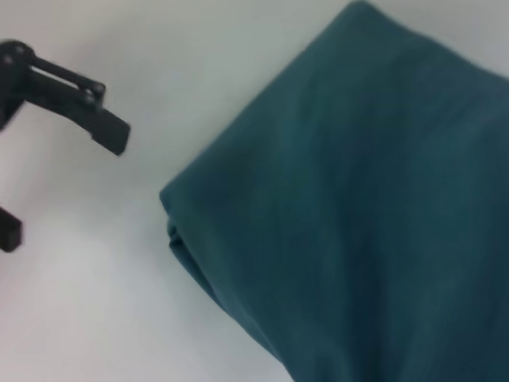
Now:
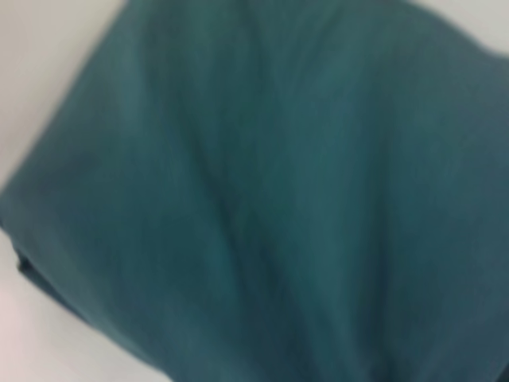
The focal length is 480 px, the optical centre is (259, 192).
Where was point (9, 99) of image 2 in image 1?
[172, 128]
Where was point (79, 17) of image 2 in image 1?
[237, 63]
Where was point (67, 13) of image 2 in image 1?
[227, 58]
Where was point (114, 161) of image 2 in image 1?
[257, 193]
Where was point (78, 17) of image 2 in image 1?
[235, 63]
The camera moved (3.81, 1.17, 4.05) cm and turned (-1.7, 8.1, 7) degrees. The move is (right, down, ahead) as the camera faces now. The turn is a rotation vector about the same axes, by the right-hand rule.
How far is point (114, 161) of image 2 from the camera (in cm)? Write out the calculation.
Same point in image 1: (257, 193)
Lens distortion: small
Without the rotation = (257, 193) rotated by (1.7, -8.1, -7) degrees = (188, 183)
Disparity in x = 188 - 114 = 74 px
Pixels from centre = 188 - 259 = -71 px
Depth = (focal length * move right - pixels from centre * move ahead) / disparity = (480 * 3.81 - (-71) * 4.05) / 74 = (1828.8 - (-287.55)) / 74 = 2116.35 / 74 = 28.6 cm
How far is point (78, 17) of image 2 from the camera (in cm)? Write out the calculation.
Same point in image 1: (235, 63)
Lens distortion: small
Without the rotation = (235, 63) rotated by (1.7, -8.1, -7) degrees = (149, 53)
Disparity in x = 149 - 78 = 71 px
Pixels from centre = 149 - 259 = -110 px
Depth = (focal length * move right - pixels from centre * move ahead) / disparity = (480 * 3.81 - (-110) * 4.05) / 71 = (1828.8 - (-445.5)) / 71 = 2274.3 / 71 = 32.0 cm
